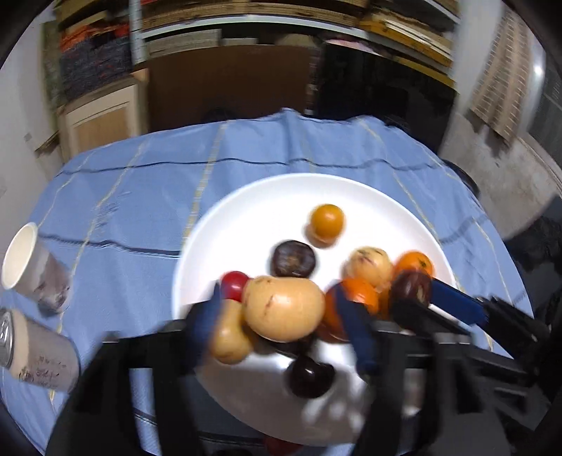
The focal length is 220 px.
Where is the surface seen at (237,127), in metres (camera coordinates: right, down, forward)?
(-0.076, -0.195, 0.368)

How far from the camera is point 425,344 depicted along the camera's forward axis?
6.3cm

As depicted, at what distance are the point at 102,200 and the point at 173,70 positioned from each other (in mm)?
915

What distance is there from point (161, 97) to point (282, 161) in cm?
95.3

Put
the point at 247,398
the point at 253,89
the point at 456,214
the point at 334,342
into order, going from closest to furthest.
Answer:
1. the point at 247,398
2. the point at 334,342
3. the point at 456,214
4. the point at 253,89

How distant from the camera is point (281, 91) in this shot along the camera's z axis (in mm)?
921

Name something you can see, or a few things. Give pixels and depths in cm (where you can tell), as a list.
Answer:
- can [35,354]
- pale yellow fruit [283,309]: 10.7 cm
- paper cup [25,263]

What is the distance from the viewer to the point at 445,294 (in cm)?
11.4

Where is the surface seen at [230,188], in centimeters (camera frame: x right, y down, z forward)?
(-5.9, -5.4, 26.5)

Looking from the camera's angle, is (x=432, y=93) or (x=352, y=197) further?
(x=432, y=93)

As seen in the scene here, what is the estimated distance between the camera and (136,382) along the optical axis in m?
0.116

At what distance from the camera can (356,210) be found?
234 millimetres

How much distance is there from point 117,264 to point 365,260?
0.241 meters

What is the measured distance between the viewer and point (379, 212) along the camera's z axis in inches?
8.97

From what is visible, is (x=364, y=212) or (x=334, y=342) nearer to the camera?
(x=334, y=342)

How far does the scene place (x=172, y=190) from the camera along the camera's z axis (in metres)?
0.258

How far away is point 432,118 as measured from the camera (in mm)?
1074

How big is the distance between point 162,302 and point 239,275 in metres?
0.082
